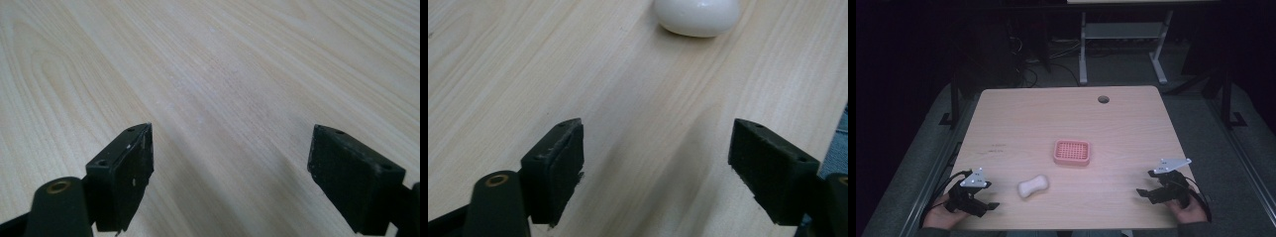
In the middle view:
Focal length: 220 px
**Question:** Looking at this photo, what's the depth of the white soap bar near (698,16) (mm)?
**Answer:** 124

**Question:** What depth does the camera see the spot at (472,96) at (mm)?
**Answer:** 142

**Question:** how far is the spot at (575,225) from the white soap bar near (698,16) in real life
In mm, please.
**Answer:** 140

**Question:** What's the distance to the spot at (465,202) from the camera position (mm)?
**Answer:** 126

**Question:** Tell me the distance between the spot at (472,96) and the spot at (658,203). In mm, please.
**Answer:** 139

